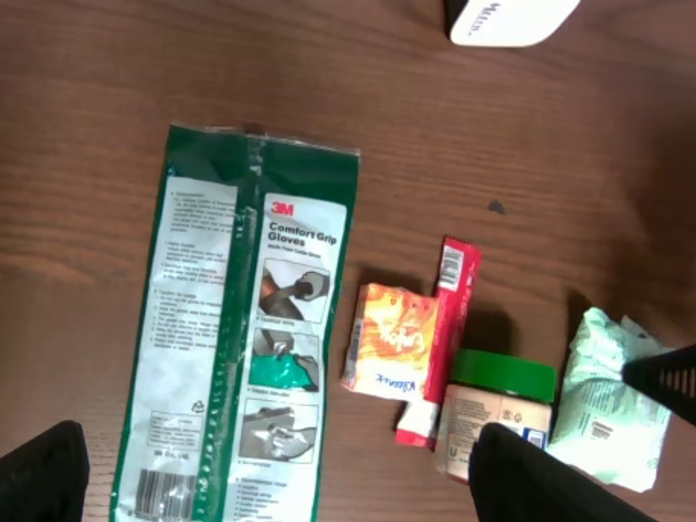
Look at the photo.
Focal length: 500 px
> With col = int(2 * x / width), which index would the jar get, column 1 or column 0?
Column 1.
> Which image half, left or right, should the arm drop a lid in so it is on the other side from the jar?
Left.
